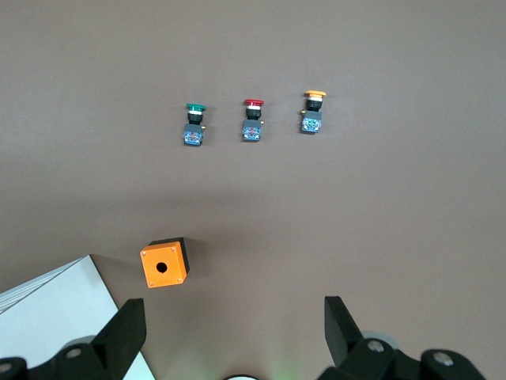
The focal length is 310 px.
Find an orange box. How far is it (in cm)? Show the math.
Pixel: (164, 257)
Opposite edges: (143, 267), (187, 258)
Span in pixels = sqrt((187 - 143)^2 + (267 - 258)^2) = 45 px
Actual span ≈ 8.6 cm
Distance from the camera = focal length * actual span / span in pixels = 310 * 8.6 / 45 = 59.2 cm
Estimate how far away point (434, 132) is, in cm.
61.3
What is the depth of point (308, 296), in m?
0.674
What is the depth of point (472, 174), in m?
0.626
